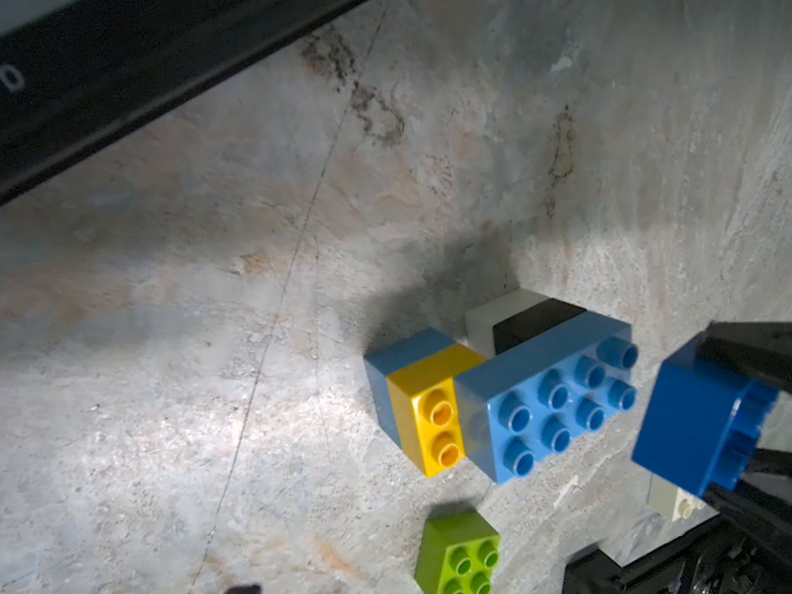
With the gripper camera view in mind, would the blue lego brick near (710, 406) be narrower than 6 centimeters? Answer yes or no.
yes
From the camera's view, does the small light blue brick near (424, 342) sit to the right or to the left of the blue lego brick near (710, 406)?
left
